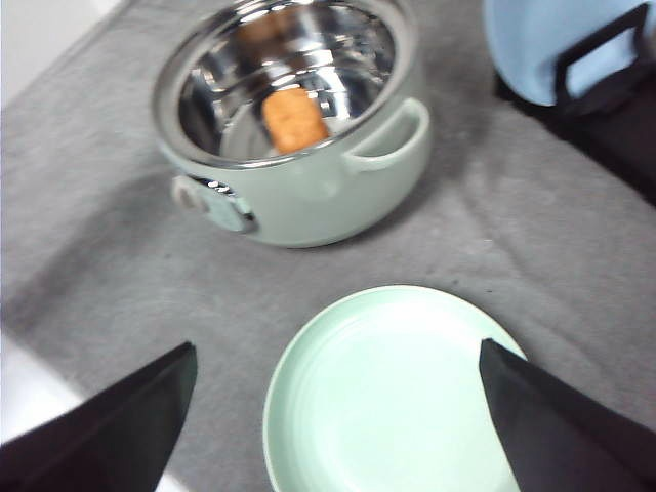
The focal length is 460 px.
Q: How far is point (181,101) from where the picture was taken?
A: 16.6 inches.
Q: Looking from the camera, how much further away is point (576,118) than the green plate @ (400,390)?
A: 2.9 inches.
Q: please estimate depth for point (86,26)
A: 31.7 inches.
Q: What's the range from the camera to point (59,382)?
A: 17.6 inches.
